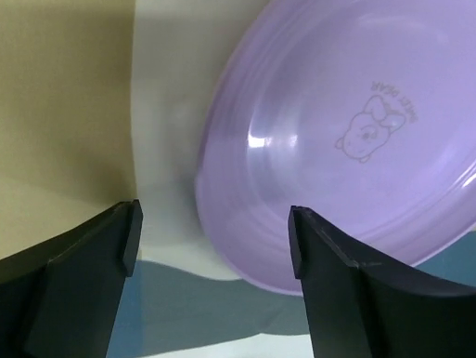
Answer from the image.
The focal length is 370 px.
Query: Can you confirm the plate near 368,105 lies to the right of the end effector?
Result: Yes
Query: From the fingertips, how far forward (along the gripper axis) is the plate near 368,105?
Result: Roughly 5.5 cm.
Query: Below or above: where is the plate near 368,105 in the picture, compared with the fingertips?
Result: Above.
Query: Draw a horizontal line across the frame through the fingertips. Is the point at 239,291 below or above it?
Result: Below.
